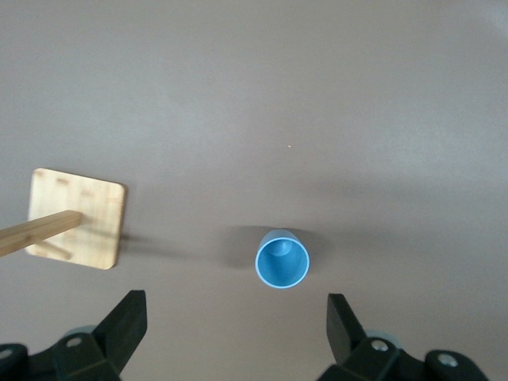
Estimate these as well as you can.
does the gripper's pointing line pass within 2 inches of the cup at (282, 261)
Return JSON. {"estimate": false}
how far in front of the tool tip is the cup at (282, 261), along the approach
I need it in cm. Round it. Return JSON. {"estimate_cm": 37}
